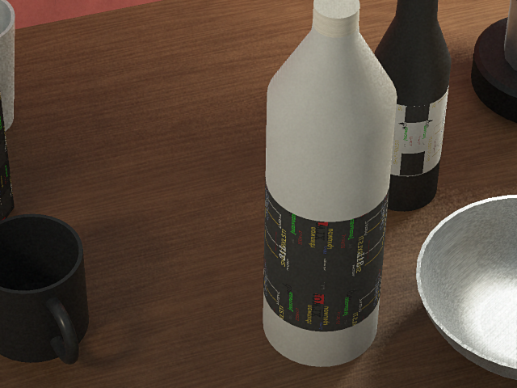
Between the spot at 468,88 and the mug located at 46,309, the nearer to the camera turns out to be the mug located at 46,309.
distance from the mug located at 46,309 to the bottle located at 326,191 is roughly 0.24 m
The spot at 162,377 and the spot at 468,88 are 0.42 m apart.
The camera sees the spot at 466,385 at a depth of 1.32 m.
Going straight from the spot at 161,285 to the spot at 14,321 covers 0.14 m.
